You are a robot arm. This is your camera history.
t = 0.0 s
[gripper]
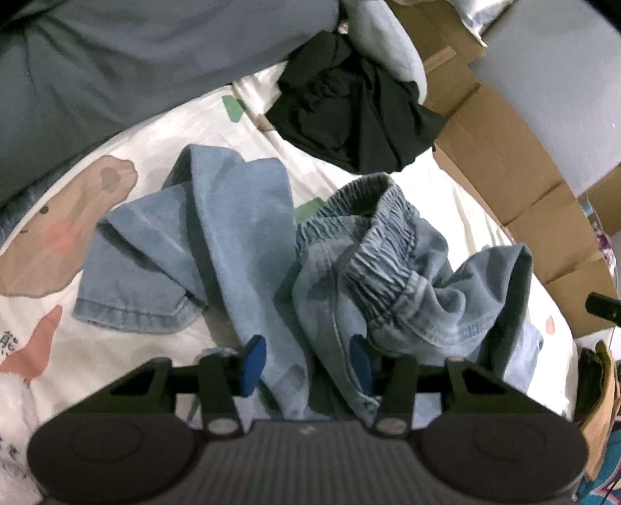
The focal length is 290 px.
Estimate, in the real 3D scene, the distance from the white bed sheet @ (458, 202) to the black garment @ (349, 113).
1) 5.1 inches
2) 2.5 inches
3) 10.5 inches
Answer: 3) 10.5 inches
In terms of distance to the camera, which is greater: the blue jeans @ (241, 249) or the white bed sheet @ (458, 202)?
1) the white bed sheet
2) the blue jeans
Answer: 1) the white bed sheet
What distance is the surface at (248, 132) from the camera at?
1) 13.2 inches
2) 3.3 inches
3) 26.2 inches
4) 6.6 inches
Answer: 1) 13.2 inches
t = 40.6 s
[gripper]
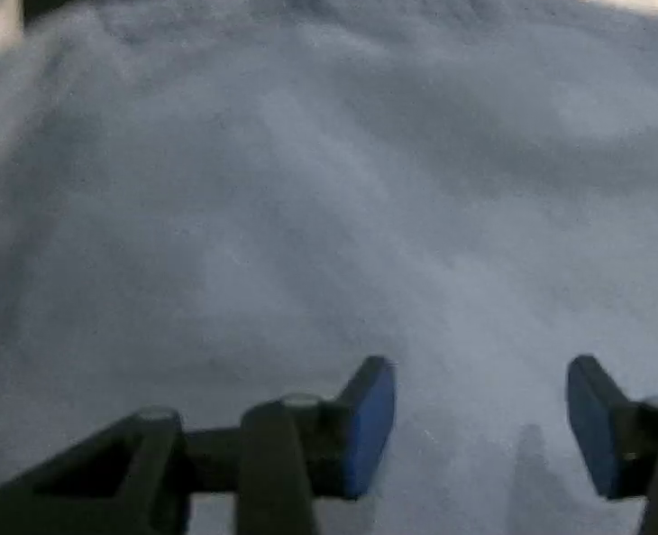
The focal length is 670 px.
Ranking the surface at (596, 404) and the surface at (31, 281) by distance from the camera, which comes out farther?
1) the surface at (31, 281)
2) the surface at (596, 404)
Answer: 1) the surface at (31, 281)
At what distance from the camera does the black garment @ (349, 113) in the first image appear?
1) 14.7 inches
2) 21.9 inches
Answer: 1) 14.7 inches
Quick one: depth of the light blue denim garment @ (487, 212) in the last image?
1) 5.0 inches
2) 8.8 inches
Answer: 2) 8.8 inches
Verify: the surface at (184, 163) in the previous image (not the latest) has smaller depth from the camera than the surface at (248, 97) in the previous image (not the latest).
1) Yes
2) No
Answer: 1) Yes
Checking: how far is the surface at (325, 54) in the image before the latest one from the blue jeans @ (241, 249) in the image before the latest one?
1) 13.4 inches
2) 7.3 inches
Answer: 1) 13.4 inches
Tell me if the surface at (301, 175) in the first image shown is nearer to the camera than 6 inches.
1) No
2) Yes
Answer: 1) No
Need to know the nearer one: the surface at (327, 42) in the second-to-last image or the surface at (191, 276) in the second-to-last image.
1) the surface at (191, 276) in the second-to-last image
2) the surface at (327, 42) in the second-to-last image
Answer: 1) the surface at (191, 276) in the second-to-last image
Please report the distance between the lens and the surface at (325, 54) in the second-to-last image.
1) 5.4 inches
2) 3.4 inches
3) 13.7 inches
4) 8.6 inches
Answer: 3) 13.7 inches
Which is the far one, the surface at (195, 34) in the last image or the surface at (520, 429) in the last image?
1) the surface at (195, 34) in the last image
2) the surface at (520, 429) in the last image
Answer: 1) the surface at (195, 34) in the last image
